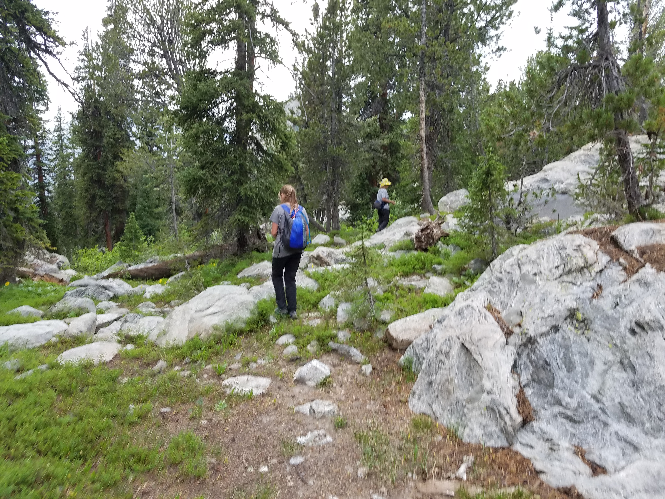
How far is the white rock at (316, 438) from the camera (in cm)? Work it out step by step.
Edges: (296, 441), (331, 437)
Actual span ≈ 35.9 cm
Span in pixels = √((331 - 296)² + (441 - 437)²) = 35 px
Focal length ≈ 360 px
Depth = focal length · actual span / span in pixels = 360 · 35.9 / 35 = 369.3 cm
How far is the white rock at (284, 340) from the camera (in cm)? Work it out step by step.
Edges: (275, 342), (295, 337)
Actual span ≈ 34.4 cm
Span in pixels = √((295 - 275)² + (342 - 337)²) = 21 px
Depth = focal length · actual span / span in pixels = 360 · 34.4 / 21 = 589.7 cm
